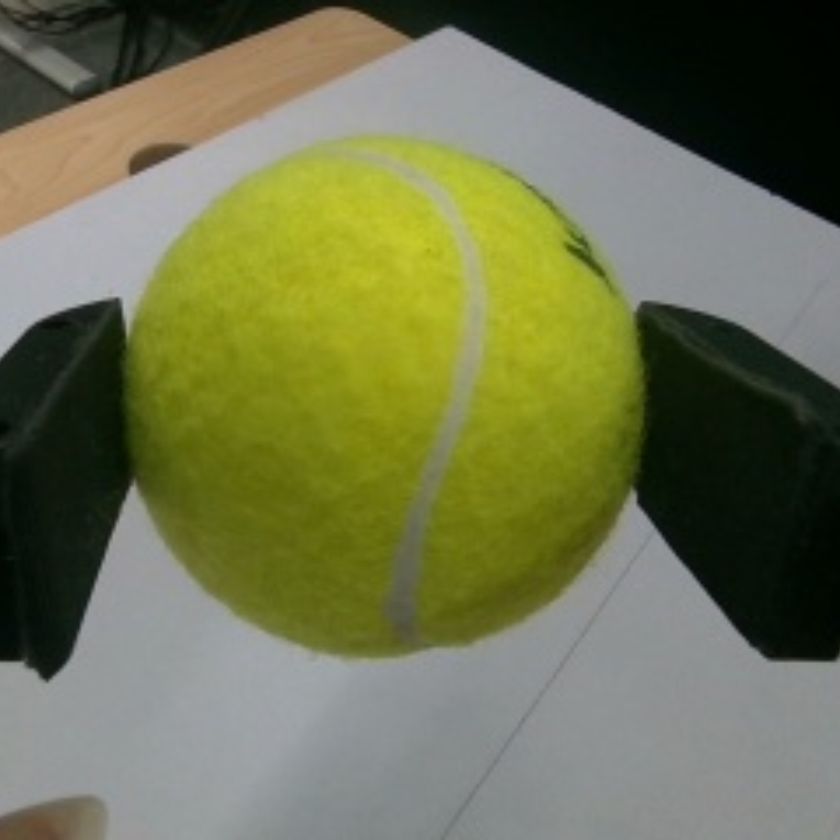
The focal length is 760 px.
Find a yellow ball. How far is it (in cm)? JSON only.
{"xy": [383, 397], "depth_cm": 6.6}
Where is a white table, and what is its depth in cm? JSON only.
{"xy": [288, 736], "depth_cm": 23.1}
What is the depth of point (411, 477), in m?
0.068
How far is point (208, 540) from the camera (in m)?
0.078
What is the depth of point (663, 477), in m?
0.095
